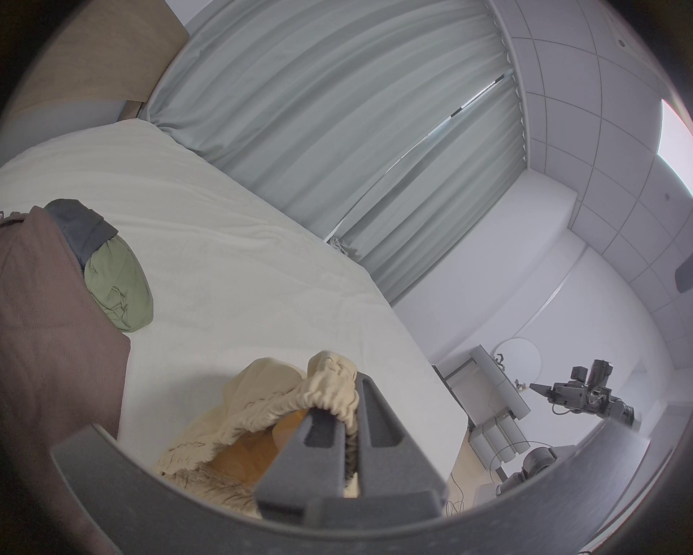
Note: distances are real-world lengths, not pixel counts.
direct distance pixel (476, 129)–pixel (346, 303) - 179 cm
measured distance pixel (513, 273) to pixel (393, 219) - 164 cm
depth of pixel (513, 273) - 173 cm
pixel (404, 361) / pixel (331, 234) distance - 102 cm
